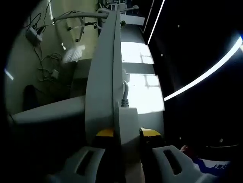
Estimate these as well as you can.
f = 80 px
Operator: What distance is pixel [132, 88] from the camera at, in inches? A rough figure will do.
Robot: 133 in or so.
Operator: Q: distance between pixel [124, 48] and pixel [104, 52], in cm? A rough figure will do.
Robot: That's roughly 456 cm.
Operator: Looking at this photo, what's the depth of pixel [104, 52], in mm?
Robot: Depth: 191 mm.
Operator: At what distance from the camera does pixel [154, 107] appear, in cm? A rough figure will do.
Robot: It's 323 cm away.
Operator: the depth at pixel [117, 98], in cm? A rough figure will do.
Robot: Roughly 15 cm from the viewpoint.
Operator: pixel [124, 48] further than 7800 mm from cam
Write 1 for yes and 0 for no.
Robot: 0
